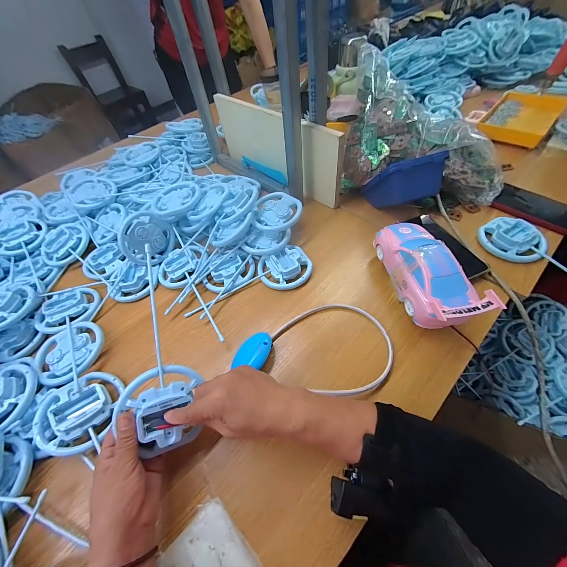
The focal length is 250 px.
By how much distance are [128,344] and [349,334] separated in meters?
0.381

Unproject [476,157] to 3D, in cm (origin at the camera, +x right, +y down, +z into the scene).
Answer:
(45.1, -29.4, 57.2)

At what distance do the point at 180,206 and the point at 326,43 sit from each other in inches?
14.47

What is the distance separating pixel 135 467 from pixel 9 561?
0.579 ft

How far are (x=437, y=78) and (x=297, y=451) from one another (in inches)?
43.62

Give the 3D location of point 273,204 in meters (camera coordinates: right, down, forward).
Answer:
(-0.021, -0.160, 0.495)

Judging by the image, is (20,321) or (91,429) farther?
(20,321)

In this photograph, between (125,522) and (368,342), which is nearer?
(125,522)

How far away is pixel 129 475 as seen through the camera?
24.9cm

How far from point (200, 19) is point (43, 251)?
611mm

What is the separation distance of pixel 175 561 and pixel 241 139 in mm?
828

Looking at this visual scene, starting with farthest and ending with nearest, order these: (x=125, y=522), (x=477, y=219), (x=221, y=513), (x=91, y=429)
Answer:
(x=477, y=219) > (x=91, y=429) > (x=221, y=513) > (x=125, y=522)

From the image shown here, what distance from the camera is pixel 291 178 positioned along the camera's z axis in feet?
1.752

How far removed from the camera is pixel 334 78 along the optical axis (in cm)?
63.0

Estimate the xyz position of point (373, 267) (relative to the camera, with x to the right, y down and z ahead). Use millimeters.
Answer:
(171, -31, 467)

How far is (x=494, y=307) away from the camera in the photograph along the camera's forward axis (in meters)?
0.311

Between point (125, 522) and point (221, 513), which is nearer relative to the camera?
point (125, 522)

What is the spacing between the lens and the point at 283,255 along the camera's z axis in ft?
1.572

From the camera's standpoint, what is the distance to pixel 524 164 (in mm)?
607

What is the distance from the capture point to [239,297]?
18.02 inches

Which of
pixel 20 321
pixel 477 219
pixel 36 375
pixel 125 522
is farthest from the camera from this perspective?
pixel 477 219

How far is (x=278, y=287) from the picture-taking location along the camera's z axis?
17.91 inches

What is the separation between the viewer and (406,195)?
1.548 feet
